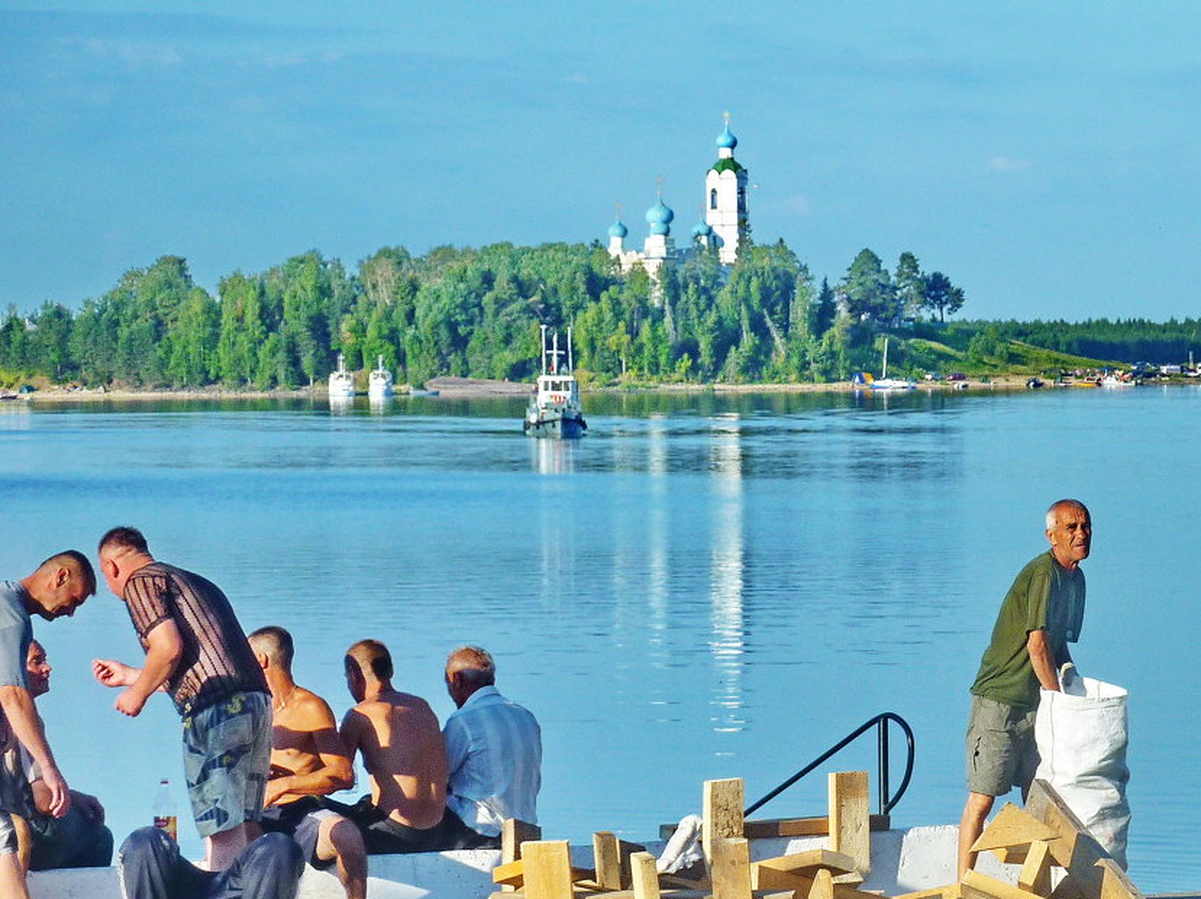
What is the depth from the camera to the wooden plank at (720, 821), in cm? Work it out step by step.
Opposite edges: (711, 779), (711, 862)
True span parallel to the image plane ≈ 30.6 cm
Apparent span = 862 - 779 = 83 px
Focal length ≈ 4850 px
Depth = focal length × true span / apparent span = 4850 × 30.6 / 83 = 1788.1 cm
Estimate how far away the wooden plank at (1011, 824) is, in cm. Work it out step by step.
Opposite edges: (972, 848), (1060, 835)
True span parallel to the image plane ≈ 34.1 cm
Apparent span = √((1060 - 972)² + (848 - 835)²) = 89 px
Depth = focal length × true span / apparent span = 4850 × 34.1 / 89 = 1858.3 cm
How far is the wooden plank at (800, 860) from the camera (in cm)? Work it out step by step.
Opposite edges: (756, 862), (855, 865)
True span parallel to the image plane ≈ 37.0 cm
Apparent span = √((855 - 756)² + (865 - 862)²) = 99 px
Depth = focal length × true span / apparent span = 4850 × 37.0 / 99 = 1812.6 cm
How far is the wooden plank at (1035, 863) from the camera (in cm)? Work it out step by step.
Opposite edges: (1036, 840), (1034, 893)
True span parallel to the image plane ≈ 20.6 cm
Apparent span = √((1036 - 1034)² + (893 - 840)²) = 53 px
Depth = focal length × true span / apparent span = 4850 × 20.6 / 53 = 1885.1 cm
